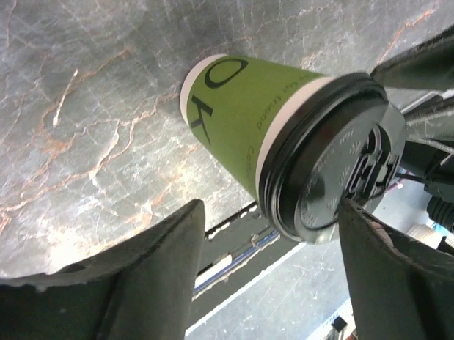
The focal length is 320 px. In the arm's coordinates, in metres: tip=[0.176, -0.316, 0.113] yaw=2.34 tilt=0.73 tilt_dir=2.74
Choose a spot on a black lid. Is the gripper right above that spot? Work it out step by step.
Black lid: pixel (332, 158)
Spot straight below the gripper: (270, 204)
Offset right in the picture ~ 0.018 m
Offset up in the picture ~ 0.029 m
Picture right, in the arm's axes = (cos(yaw), sin(yaw)) = (cos(2.34), sin(2.34)) = (-0.696, 0.718)
Picture up, in the arm's axes = (-sin(yaw), cos(yaw)) = (-0.718, -0.696)
Move = offset right * picture right + offset up * picture up = 0.018 * (-0.696, 0.718) + 0.029 * (-0.718, -0.696) = (-0.033, -0.007) m
New position = tip + move = (0.176, -0.316) + (-0.033, -0.007) = (0.143, -0.323) m
Distance to move = sqrt((-0.033)**2 + (-0.007)**2) = 0.034 m
Lined up (within 0.02 m)? 0.034 >= 0.02, so no
